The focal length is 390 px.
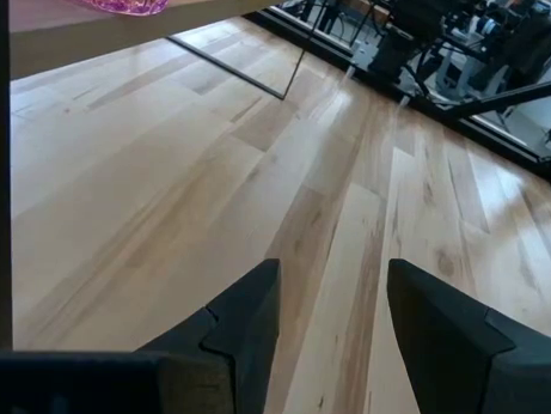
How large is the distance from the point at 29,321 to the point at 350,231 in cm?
23.3

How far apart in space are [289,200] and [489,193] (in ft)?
1.121

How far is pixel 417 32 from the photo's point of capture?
23.92 inches

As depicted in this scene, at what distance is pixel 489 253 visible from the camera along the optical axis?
0.394 m

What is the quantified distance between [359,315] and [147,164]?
0.625ft

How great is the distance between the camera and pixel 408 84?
26.79 inches

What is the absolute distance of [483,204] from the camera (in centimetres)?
48.3

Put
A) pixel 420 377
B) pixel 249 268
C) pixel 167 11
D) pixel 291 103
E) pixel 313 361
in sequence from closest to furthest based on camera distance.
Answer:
pixel 420 377, pixel 167 11, pixel 313 361, pixel 249 268, pixel 291 103

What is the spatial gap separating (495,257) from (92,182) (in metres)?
0.380

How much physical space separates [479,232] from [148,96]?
37.7 cm

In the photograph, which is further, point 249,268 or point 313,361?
point 249,268

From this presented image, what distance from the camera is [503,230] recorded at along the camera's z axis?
1.464ft

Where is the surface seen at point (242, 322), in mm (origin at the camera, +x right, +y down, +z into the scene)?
(-6, 20, 69)

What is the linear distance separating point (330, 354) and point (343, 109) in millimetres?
386

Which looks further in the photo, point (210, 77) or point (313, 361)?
point (210, 77)

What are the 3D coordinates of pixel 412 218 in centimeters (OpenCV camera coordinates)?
(14.1, 1.2, 38.7)

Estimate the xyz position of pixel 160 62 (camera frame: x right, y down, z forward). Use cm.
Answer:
(-12.4, -15.7, 43.2)

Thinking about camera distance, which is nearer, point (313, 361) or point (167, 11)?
point (167, 11)

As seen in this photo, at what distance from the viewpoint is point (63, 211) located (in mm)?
240

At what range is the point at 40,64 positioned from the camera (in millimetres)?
100

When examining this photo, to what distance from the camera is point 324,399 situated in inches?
8.18

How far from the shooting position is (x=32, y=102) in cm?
30.4

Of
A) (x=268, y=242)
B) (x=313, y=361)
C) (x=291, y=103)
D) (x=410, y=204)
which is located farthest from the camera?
(x=291, y=103)
